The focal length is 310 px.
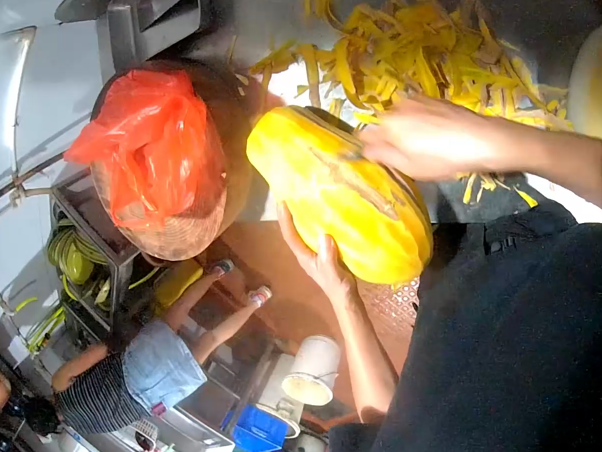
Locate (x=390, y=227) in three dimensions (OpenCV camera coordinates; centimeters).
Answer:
(11.1, 0.1, 37.2)

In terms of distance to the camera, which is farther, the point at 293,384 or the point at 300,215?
the point at 293,384

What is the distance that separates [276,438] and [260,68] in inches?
75.06

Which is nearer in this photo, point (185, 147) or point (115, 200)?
point (185, 147)

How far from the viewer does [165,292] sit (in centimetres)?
185.1

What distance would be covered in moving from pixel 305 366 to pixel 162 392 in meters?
0.917

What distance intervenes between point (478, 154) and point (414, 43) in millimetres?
267

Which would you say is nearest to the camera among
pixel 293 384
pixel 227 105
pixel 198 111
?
pixel 198 111

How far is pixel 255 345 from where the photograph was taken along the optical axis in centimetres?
200.2

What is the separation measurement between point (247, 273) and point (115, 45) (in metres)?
1.591

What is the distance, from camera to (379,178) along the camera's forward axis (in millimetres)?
373

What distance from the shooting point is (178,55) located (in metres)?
0.479

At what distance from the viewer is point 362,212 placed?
0.368 metres

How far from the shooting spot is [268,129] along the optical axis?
415 mm

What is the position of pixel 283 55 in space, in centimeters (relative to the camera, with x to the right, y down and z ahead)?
(-3.8, -28.2, 45.2)

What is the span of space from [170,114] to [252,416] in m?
1.823

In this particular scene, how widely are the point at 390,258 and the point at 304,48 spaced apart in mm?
351

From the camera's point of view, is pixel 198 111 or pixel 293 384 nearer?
pixel 198 111

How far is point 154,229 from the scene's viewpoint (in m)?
0.623

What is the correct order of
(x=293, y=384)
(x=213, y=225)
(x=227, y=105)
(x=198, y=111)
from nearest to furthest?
(x=198, y=111) < (x=227, y=105) < (x=213, y=225) < (x=293, y=384)

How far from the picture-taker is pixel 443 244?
0.499 meters

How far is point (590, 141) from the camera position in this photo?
17.6 cm

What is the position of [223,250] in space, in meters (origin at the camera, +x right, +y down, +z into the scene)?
(-0.516, 0.155, 1.988)
